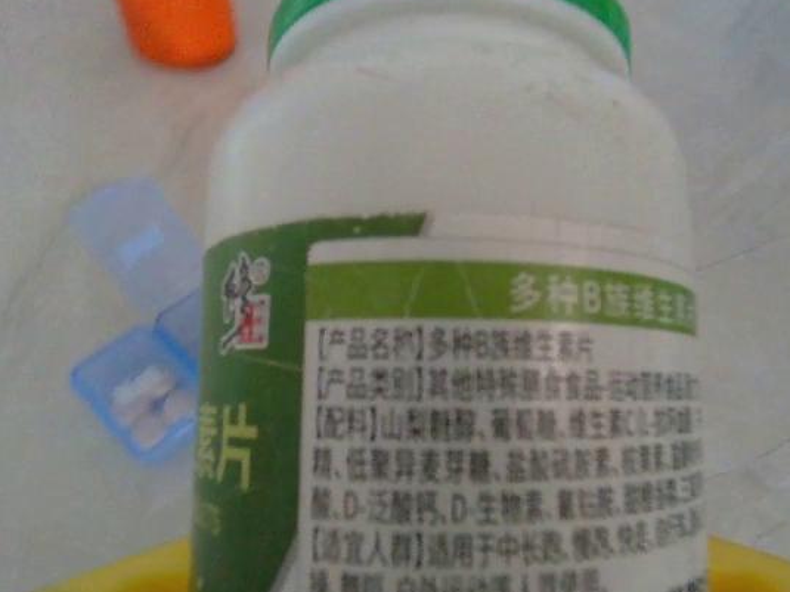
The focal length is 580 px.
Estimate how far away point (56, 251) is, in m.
0.222
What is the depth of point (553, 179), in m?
0.051
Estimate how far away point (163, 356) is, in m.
0.182
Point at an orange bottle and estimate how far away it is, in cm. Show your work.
Location: (176, 9)
Opposite edges: (123, 16), (232, 16)
Size in pixels = 232 - 123 = 109 px
True size ≈ 4.8 cm
Depth = focal length × true size / size in pixels = 580 × 4.8 / 109 = 25.5 cm
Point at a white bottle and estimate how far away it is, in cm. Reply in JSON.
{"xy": [452, 384], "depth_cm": 4.6}
